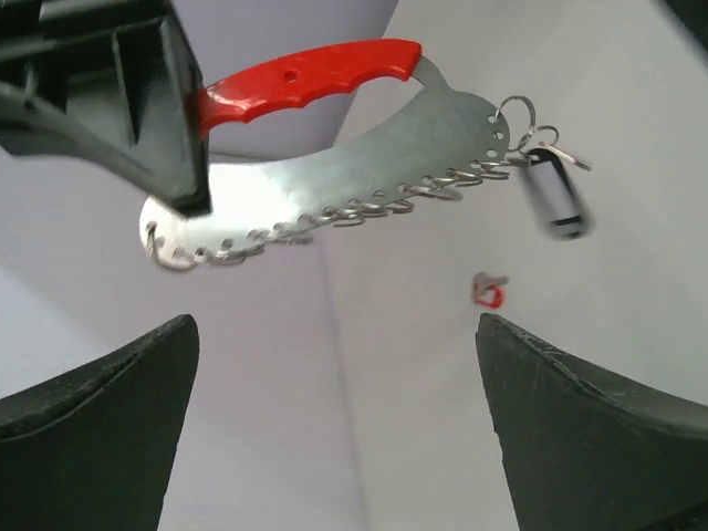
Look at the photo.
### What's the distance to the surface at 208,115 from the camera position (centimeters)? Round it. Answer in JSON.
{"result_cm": 20}

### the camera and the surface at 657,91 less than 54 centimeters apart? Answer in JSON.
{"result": true}

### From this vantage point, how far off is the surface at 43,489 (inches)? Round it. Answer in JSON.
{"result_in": 3}

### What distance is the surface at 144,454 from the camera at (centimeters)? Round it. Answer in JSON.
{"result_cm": 11}

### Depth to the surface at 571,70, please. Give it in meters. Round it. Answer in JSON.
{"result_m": 0.42}

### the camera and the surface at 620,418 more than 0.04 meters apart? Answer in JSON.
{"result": true}

